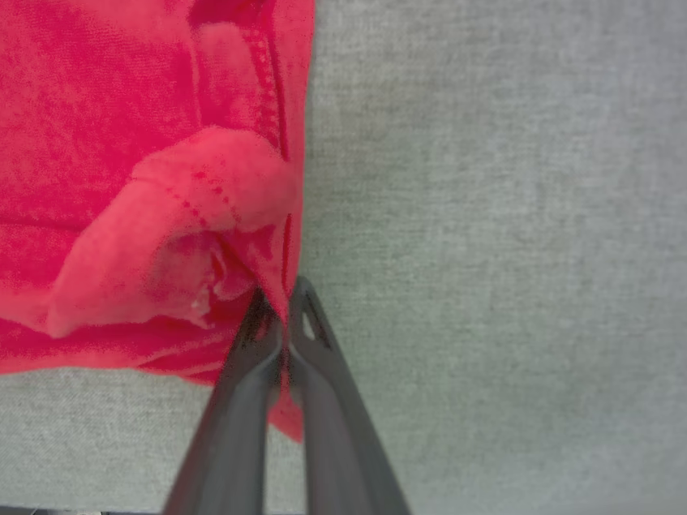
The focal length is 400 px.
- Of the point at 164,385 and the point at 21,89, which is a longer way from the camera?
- the point at 164,385
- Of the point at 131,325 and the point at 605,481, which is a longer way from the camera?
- the point at 605,481
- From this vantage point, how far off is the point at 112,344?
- 10.6 cm
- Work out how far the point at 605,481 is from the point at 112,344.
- 16.8 cm
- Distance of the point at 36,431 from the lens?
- 11.5 cm
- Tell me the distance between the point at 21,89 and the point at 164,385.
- 9.1 cm
